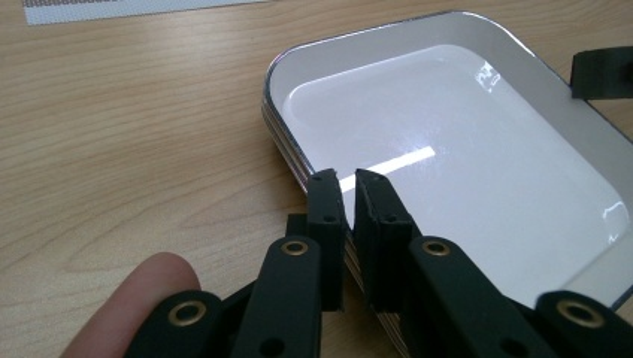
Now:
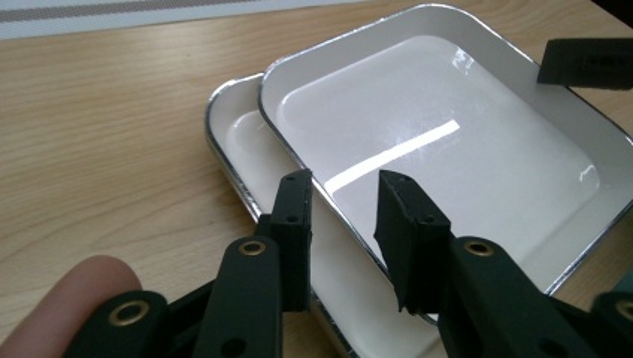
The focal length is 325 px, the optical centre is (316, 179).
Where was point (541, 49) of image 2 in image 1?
[598, 37]
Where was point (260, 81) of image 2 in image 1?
moved
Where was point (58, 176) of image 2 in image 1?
[143, 156]
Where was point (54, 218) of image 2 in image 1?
[143, 197]
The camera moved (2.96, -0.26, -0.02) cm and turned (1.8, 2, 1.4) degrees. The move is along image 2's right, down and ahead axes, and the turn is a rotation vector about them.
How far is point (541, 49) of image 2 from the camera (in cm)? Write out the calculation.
Match in image 1: (598, 37)
Lens distortion: small
Without the rotation = (598, 37) rotated by (-1.8, -2, -1.4) degrees = (572, 46)
Disparity in x = 572 - 541 = 31 px
Pixels from centre = 572 - 316 = 256 px
Depth = (focal length * move right - pixels from centre * move ahead) / disparity = (325 * 2.96 - 256 * (-0.02)) / 31 = (962 - (-5.12)) / 31 = 967.12 / 31 = 31.2 cm
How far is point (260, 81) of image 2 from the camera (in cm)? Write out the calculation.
Match in image 1: it moved, so can't triangulate
Depth ≈ 16.5 cm
